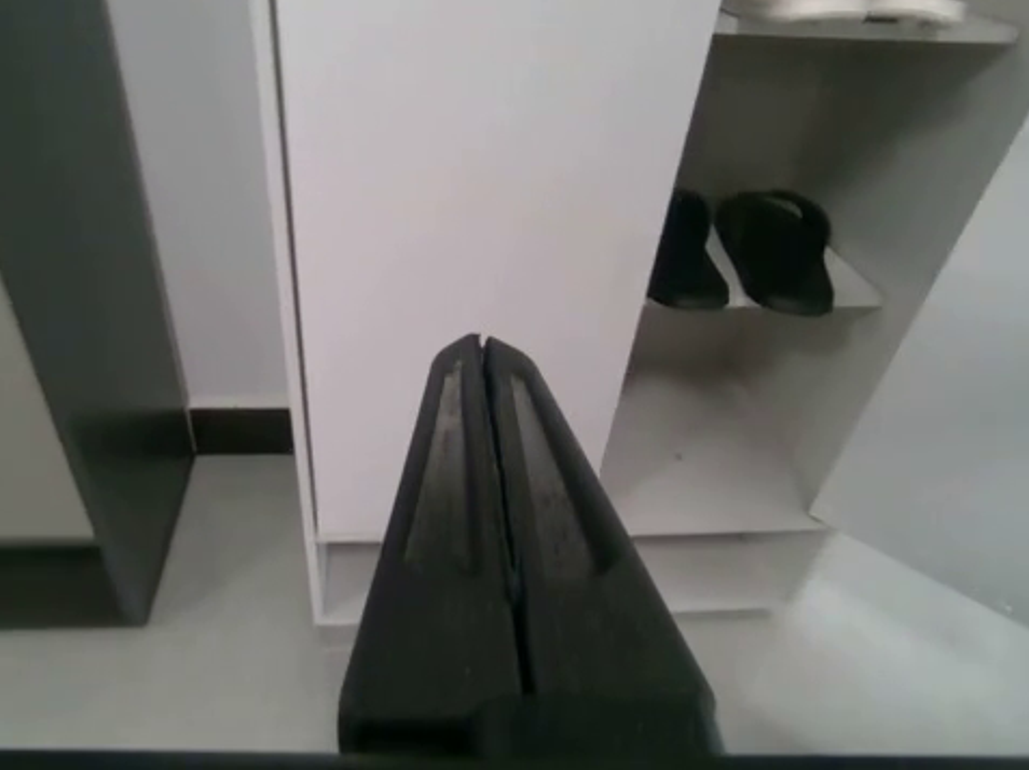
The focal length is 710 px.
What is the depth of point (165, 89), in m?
0.708
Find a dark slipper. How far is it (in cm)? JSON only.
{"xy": [769, 223], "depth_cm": 67.9}
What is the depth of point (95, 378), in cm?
64.1
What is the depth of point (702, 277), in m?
0.608
